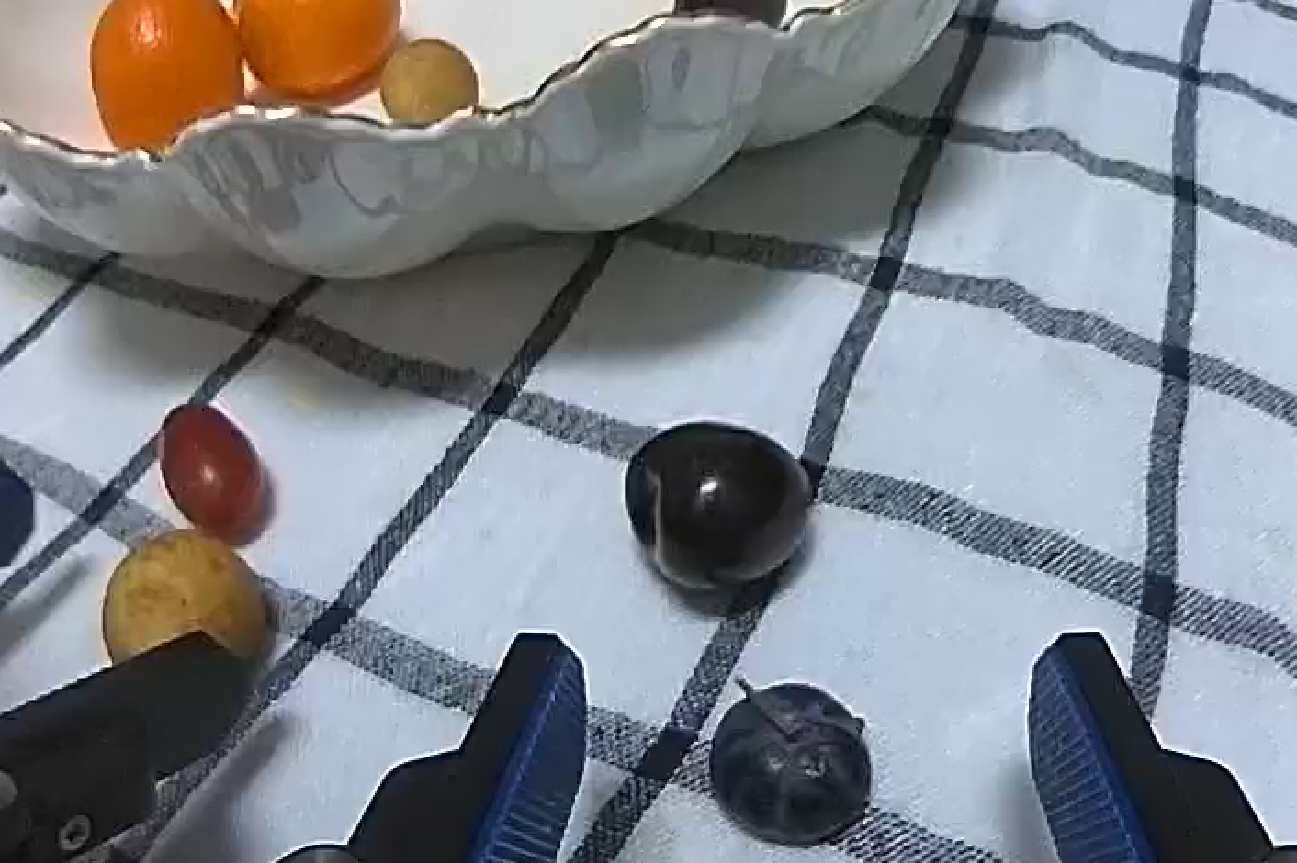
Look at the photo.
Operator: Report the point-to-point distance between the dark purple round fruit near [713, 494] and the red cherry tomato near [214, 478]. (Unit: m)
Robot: 0.088
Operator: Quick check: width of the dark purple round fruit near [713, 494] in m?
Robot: 0.026
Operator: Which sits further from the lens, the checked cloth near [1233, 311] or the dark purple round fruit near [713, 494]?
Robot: checked cloth
